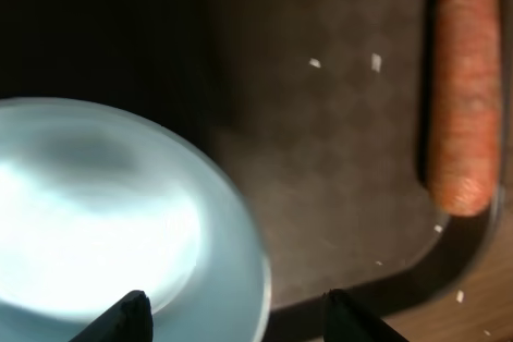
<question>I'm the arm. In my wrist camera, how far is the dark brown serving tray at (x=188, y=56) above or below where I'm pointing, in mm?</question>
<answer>57mm up</answer>
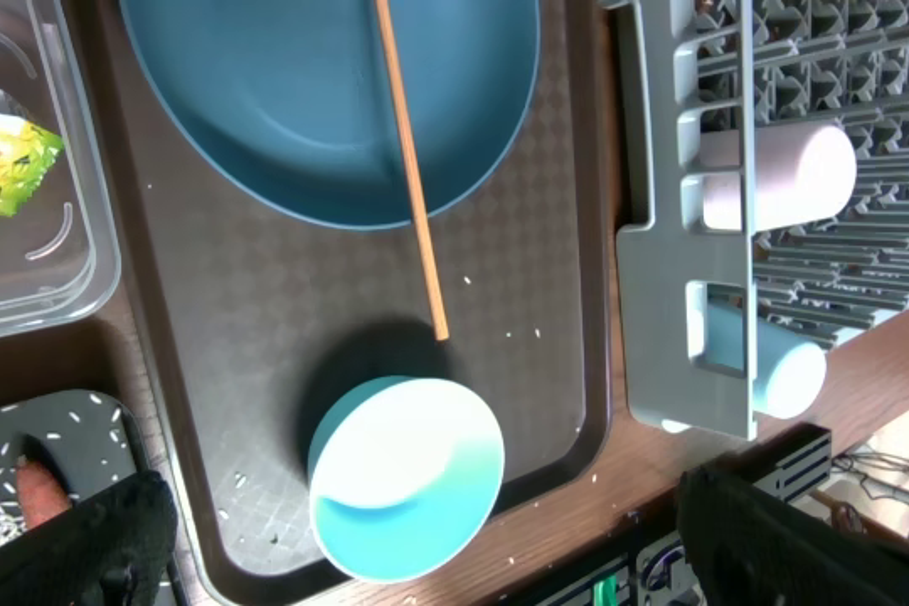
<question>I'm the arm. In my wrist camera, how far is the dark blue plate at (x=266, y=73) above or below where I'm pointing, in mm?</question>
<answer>56mm up</answer>
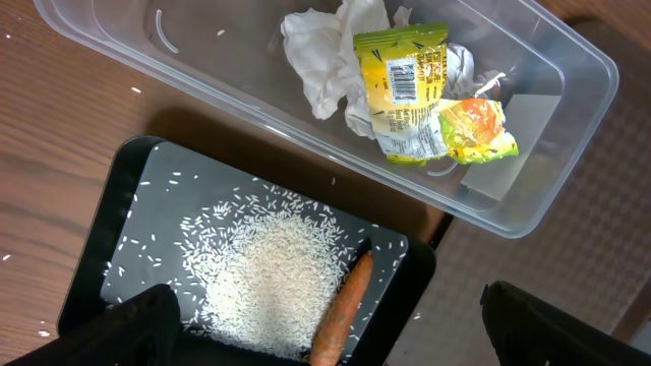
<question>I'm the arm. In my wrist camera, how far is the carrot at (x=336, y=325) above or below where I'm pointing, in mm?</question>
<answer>184mm down</answer>
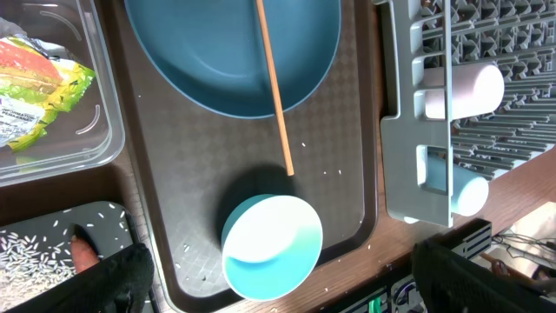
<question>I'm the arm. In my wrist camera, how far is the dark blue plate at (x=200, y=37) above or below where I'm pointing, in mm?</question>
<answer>56mm up</answer>
